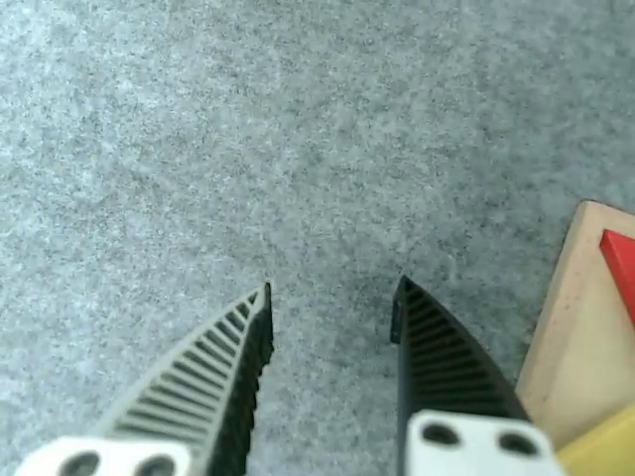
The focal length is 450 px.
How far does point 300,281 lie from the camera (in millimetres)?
194

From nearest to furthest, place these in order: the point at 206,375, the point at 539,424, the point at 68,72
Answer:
the point at 206,375 < the point at 539,424 < the point at 68,72

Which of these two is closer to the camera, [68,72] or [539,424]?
[539,424]

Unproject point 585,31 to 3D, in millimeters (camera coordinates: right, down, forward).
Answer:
(129, -100, 215)

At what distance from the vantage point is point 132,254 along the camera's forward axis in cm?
19.5

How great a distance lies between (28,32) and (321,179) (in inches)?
6.04

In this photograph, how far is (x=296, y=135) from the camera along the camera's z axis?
20.4 cm

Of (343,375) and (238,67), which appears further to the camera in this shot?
(238,67)

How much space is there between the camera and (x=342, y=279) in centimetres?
19.4

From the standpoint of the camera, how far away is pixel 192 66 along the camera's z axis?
0.208 meters

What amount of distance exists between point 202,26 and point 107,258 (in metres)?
0.116

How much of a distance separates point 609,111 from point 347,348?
16.4 cm

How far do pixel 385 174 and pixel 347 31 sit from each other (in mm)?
72

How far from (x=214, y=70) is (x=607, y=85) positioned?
184mm

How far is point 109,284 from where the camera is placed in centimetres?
19.2

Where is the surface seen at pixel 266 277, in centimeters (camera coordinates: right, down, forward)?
(-2.2, 1.6, 19.4)

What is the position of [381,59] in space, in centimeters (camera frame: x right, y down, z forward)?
(3.1, -8.5, 21.2)

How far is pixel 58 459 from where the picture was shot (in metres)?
0.069

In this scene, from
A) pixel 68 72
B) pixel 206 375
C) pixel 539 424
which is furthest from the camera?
pixel 68 72

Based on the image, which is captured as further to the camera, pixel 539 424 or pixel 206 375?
pixel 539 424

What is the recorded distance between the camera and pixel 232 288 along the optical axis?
0.193 metres

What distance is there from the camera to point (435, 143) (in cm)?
20.4

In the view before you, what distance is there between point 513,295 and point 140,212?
16.6cm
